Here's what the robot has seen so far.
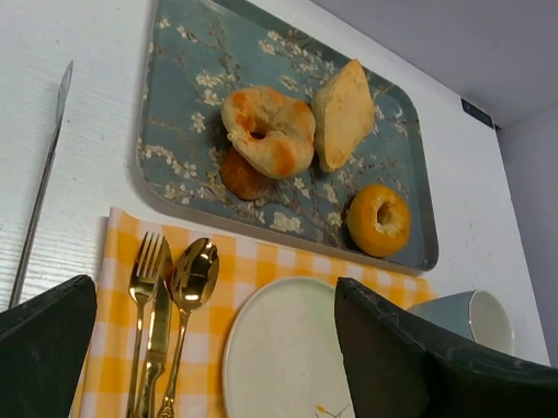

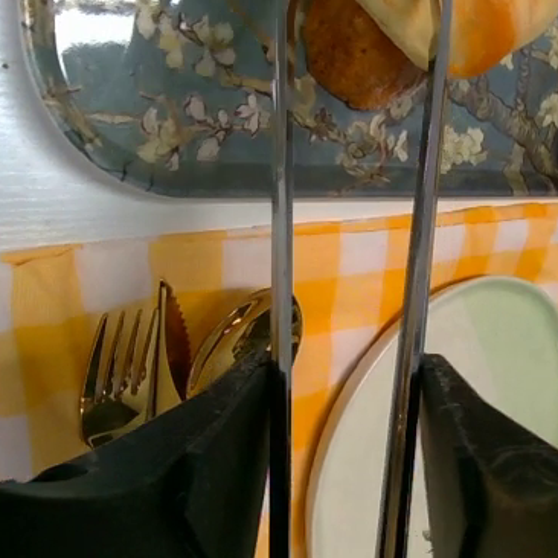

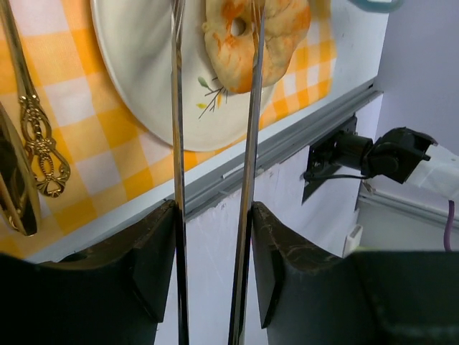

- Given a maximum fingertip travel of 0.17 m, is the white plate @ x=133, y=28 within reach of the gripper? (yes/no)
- yes
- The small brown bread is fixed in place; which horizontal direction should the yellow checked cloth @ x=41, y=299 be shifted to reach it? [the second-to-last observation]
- right
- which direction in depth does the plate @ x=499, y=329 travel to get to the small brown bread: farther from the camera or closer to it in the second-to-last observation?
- closer
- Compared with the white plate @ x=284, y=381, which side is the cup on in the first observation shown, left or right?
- right
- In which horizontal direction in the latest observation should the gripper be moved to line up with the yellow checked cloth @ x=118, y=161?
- left
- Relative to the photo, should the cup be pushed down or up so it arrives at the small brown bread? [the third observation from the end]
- up
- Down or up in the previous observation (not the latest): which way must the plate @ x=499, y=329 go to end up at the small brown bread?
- up
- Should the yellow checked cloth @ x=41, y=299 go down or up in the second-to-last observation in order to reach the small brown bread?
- up
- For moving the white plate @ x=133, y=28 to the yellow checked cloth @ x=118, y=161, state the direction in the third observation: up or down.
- down
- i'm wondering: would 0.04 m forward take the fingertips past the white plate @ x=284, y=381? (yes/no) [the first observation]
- no
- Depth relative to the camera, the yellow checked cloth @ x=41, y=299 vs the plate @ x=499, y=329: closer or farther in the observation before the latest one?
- closer
